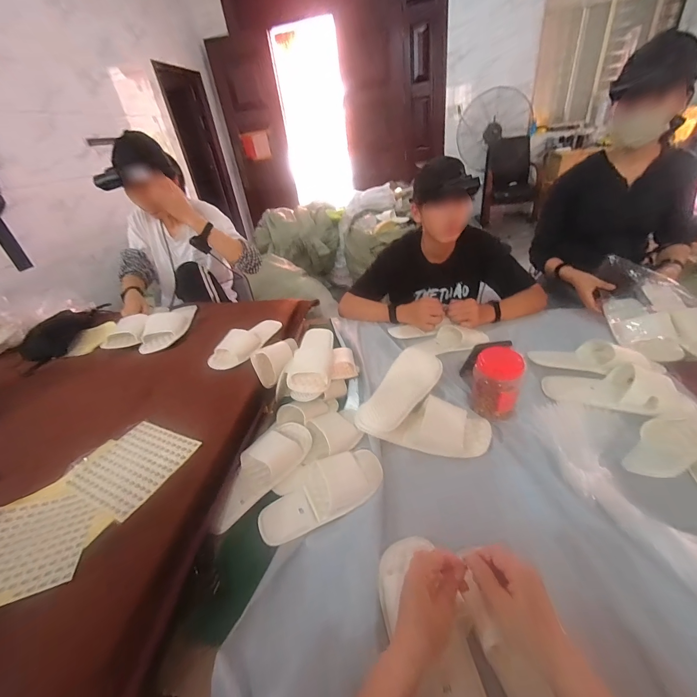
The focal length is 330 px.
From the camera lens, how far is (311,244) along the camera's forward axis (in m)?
2.765

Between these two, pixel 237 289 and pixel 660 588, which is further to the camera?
pixel 237 289

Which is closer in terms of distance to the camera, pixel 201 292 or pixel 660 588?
pixel 660 588

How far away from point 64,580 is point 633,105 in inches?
62.05

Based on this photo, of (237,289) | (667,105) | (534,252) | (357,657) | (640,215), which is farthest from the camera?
(237,289)

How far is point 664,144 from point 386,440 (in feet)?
3.879

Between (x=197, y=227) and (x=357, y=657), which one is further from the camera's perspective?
(x=197, y=227)

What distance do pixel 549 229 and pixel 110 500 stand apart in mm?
1486

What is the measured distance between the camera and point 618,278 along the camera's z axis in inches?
39.26

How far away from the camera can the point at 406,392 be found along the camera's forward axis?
73.1 cm

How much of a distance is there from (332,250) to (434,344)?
2.154 m

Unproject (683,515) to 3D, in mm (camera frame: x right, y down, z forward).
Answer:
(503, 250, 488)

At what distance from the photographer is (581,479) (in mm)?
526

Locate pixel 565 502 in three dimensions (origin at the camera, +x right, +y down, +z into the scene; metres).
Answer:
(0.348, 0.246, 0.521)

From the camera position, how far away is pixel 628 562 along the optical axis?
0.444m

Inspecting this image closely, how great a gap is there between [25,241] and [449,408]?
254.6 centimetres

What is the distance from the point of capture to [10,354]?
3.077 feet

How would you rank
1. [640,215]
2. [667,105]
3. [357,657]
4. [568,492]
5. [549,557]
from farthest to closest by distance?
[640,215] → [667,105] → [568,492] → [549,557] → [357,657]

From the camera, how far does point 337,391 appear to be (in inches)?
30.76

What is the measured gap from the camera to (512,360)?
65.8 cm

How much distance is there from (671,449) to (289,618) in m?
0.685

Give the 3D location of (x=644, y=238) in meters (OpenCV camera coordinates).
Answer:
(1.014, -0.377, 1.115)

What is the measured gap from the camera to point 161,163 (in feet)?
3.373
